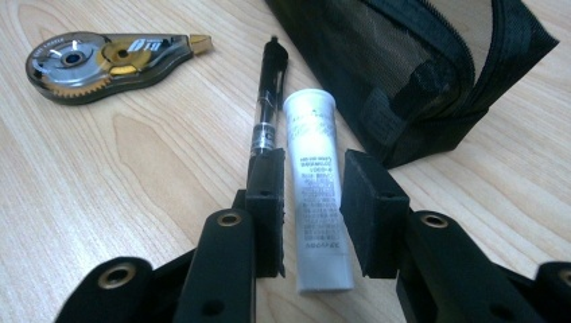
Input: will need to grip the white tube at (314, 195), how wide is it
Output: approximately 1.6 cm
Input: Let me know the depth of the correction-tape roller at (101, 59).
Output: approximately 16.8 cm
Input: What's the depth of the black pen at (268, 101) in this frame?
Output: approximately 15.7 cm
Input: Checking: how far is the white tube at (314, 195) from my camera right now?
Output: approximately 9.9 cm
